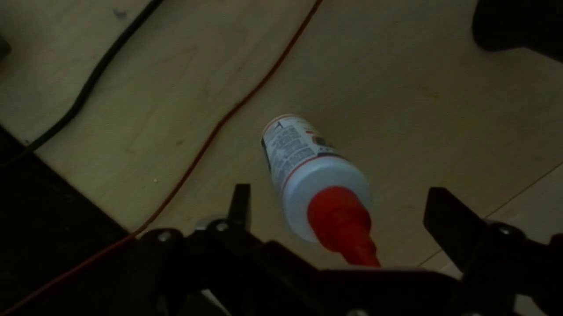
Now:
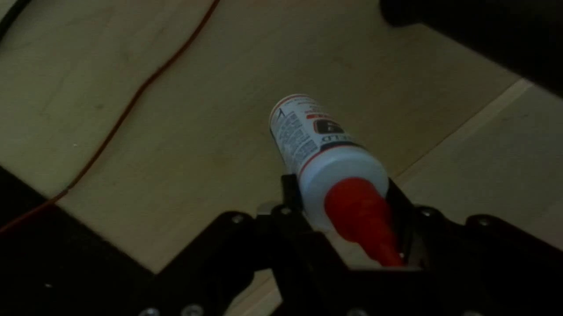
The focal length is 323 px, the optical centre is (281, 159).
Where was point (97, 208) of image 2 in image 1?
hidden
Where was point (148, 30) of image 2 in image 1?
[230, 67]
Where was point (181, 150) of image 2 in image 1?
[254, 185]
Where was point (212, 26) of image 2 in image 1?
[292, 61]
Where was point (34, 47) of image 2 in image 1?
[124, 88]
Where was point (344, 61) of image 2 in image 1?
[429, 90]
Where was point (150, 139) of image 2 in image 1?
[225, 175]
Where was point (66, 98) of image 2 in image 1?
[150, 135]
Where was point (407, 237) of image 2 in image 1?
on the gripper
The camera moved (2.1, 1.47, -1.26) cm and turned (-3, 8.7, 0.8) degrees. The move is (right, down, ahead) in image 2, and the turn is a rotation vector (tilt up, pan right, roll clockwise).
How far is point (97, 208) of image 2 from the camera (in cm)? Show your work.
In image 1: hidden, so can't triangulate
Depth ~ 24.8 cm
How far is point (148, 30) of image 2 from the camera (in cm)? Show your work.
In image 1: (230, 67)
Lens distortion: small
With the camera's turn undone = (230, 67) rotated by (3, -8.7, -0.8) degrees = (175, 46)
Disparity in x = 175 - 148 = 27 px
Pixels from centre = 175 - 281 = -106 px
Depth = (focal length * move right - pixels from centre * move ahead) / disparity = (323 * 2.1 - (-106) * (-1.26)) / 27 = (678.3 - 133.56) / 27 = 544.74 / 27 = 20.2 cm
